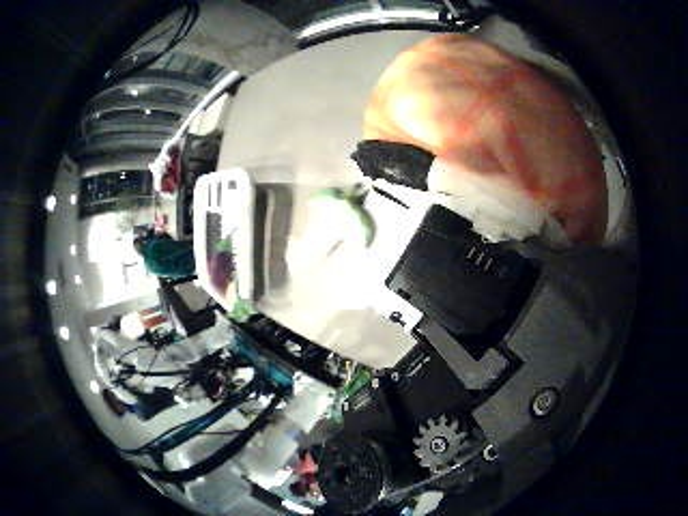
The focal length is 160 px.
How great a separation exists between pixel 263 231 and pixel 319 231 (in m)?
0.183

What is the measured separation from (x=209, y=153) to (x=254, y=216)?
2.545 metres

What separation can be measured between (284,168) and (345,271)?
305 millimetres

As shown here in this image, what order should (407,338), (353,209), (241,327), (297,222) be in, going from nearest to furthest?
(353,209) → (407,338) → (297,222) → (241,327)

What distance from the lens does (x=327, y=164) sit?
0.328 metres

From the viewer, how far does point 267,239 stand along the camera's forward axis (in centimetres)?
40.5

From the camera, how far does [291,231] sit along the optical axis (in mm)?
398

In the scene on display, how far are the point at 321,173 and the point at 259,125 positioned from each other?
1.071 ft

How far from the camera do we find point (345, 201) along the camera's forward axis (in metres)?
0.267

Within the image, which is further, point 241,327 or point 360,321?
point 241,327

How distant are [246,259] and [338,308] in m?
0.239

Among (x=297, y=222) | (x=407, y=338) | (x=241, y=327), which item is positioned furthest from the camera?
(x=241, y=327)

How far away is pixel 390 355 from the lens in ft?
1.110

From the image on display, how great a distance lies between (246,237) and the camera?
1.010 ft

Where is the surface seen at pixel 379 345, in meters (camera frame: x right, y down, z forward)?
(0.091, 0.214, 0.346)

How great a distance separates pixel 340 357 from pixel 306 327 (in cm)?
52.9

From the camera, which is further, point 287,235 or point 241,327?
point 241,327

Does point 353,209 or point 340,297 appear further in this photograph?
point 340,297

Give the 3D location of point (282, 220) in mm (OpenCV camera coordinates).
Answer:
(-152, -89, 405)

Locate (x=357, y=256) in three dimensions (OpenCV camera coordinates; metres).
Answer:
(0.036, 0.005, 0.335)

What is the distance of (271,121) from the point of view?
0.373 meters

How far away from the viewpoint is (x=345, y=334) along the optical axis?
38.2 centimetres

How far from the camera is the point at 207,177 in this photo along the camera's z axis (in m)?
0.340
